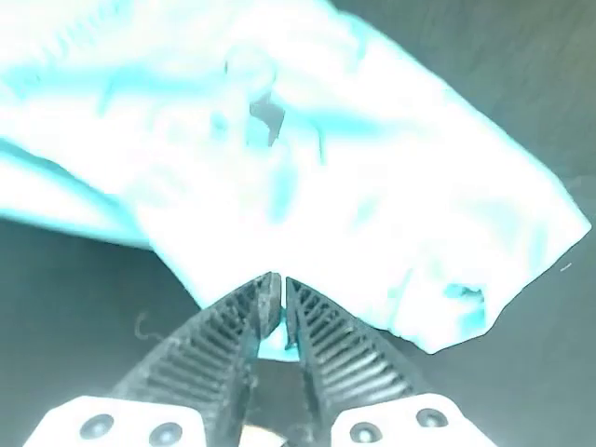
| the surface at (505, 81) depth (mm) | 253 |
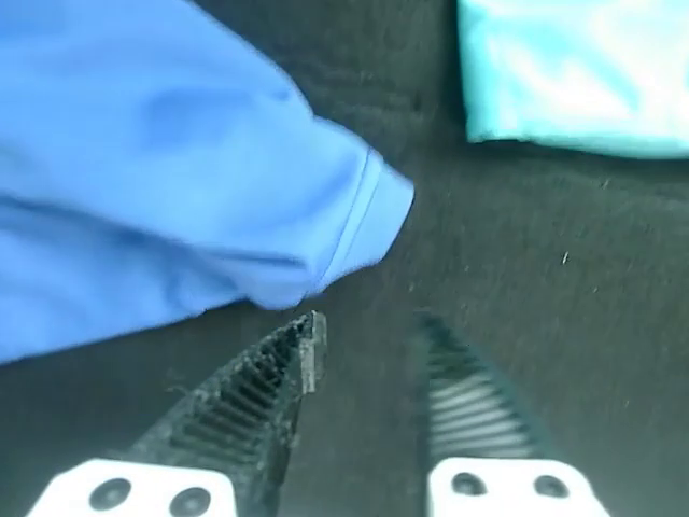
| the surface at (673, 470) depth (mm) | 279 |
